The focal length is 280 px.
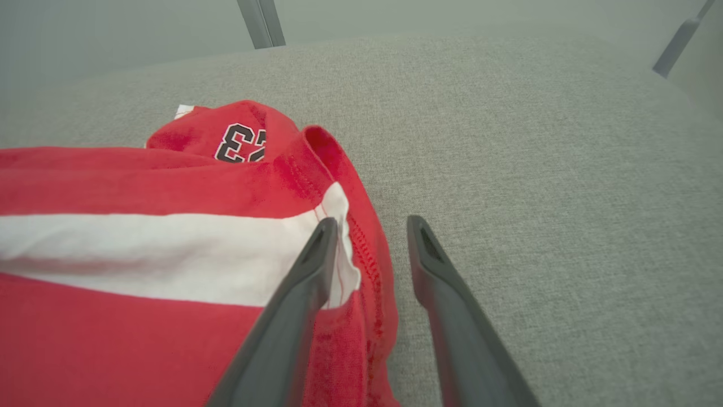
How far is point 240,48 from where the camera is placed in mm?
624

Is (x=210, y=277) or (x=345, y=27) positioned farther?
(x=345, y=27)

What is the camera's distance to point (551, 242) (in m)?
0.14

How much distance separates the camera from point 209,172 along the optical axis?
176mm

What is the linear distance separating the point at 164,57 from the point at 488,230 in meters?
0.79

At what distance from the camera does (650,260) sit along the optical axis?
0.14m

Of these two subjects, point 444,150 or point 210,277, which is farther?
point 444,150

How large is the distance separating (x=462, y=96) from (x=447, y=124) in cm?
4.1

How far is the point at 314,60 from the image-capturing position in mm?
295

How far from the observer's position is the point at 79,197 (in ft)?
0.55

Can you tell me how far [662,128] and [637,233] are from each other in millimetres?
112

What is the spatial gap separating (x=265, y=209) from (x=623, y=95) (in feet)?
0.96

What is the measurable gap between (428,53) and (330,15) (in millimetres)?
420

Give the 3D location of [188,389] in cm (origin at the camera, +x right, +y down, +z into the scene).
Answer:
(-7.7, 8.3, 12.1)

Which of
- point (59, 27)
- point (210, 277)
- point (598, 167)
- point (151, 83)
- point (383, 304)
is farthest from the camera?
point (59, 27)

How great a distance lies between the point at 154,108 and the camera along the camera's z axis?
25.1cm

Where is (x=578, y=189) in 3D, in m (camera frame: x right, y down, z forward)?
(0.128, -0.008, 0.163)

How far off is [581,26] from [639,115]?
0.59 meters

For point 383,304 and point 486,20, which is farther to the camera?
point 486,20

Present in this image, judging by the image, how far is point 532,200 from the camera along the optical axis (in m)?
0.16

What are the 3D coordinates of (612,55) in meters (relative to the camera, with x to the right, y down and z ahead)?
(0.251, -0.147, 0.268)

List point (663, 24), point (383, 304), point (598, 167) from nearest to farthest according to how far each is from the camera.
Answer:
point (383, 304) → point (598, 167) → point (663, 24)

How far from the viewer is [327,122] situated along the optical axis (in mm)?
216
